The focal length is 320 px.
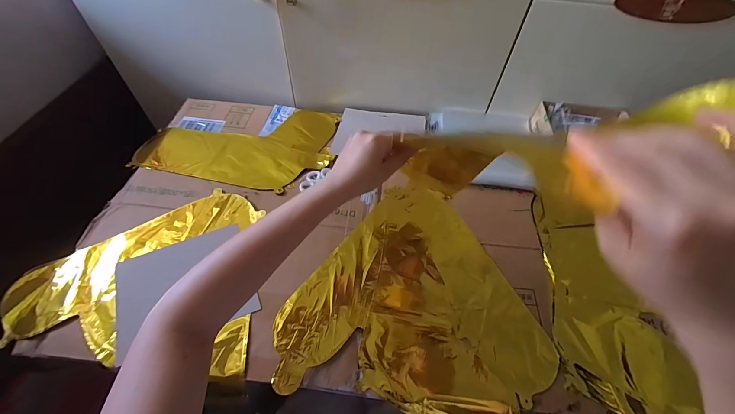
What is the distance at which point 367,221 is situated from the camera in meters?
0.577

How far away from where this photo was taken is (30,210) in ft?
2.881

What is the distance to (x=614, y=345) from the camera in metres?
0.476

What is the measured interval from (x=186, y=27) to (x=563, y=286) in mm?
1211

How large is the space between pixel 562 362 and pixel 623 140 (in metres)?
0.409

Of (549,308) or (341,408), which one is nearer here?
(549,308)

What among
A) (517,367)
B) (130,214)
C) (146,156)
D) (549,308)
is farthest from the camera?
(146,156)

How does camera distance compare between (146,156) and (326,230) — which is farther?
(146,156)

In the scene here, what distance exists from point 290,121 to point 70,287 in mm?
496

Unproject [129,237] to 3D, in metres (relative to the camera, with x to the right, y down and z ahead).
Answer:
(-0.407, 0.051, 0.543)

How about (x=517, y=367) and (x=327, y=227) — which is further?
(x=327, y=227)

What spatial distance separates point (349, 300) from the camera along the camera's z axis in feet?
1.618

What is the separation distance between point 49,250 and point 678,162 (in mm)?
1394

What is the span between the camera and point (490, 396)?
43.7 centimetres

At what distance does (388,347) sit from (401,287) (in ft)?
0.306

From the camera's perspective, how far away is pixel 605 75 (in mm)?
657

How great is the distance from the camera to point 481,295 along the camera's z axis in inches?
20.09

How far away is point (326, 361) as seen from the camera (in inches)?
17.65

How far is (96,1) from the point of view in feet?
2.446

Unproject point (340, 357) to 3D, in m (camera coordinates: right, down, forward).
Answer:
(-0.038, 0.215, 0.453)

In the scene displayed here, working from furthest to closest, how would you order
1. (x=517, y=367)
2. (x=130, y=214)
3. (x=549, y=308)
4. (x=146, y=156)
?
(x=146, y=156) → (x=130, y=214) → (x=549, y=308) → (x=517, y=367)

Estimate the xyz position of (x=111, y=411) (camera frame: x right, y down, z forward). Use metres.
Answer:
(-0.206, 0.164, 0.255)

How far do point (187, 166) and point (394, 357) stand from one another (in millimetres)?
531
